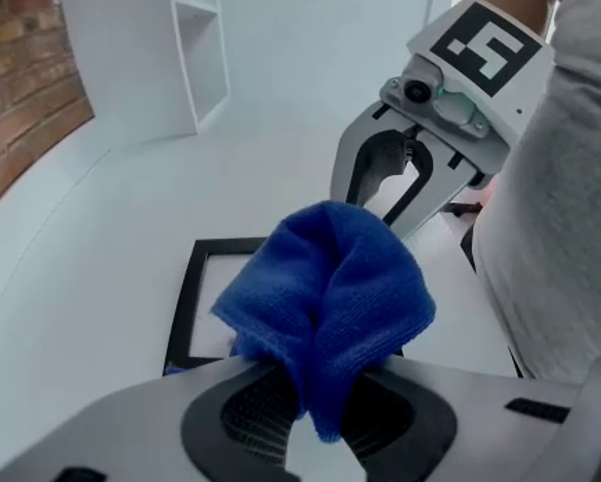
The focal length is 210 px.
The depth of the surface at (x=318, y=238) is 11 centimeters.
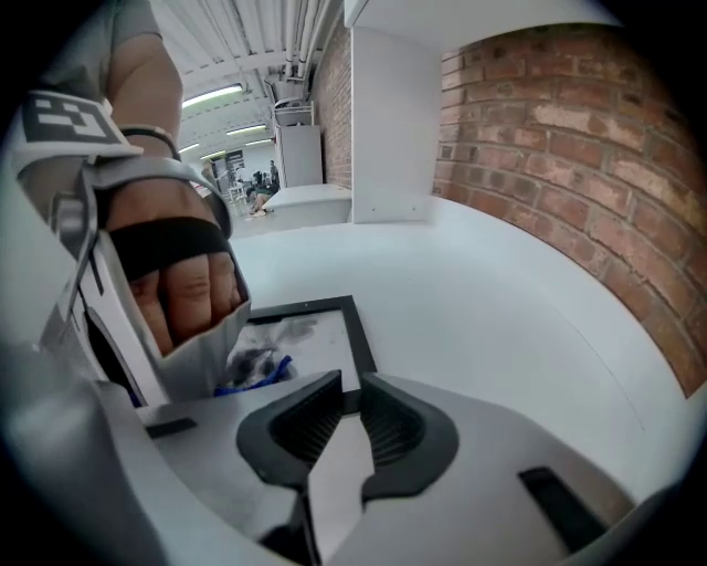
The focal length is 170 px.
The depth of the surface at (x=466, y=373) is 12 centimeters.
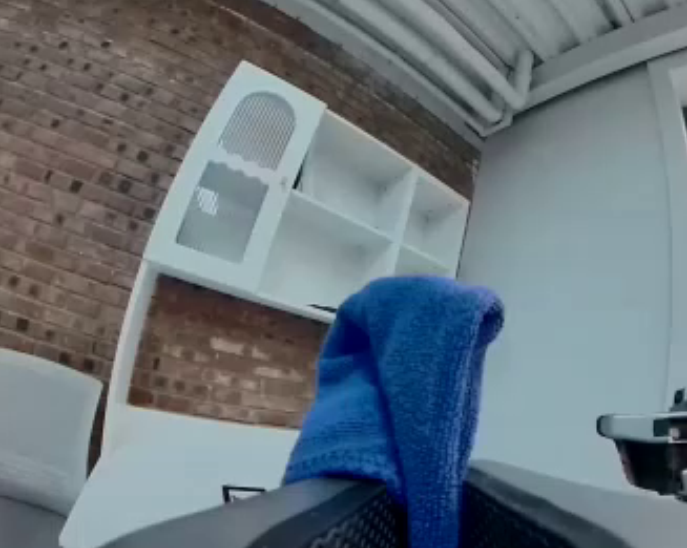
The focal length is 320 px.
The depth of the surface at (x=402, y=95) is 161 centimeters.
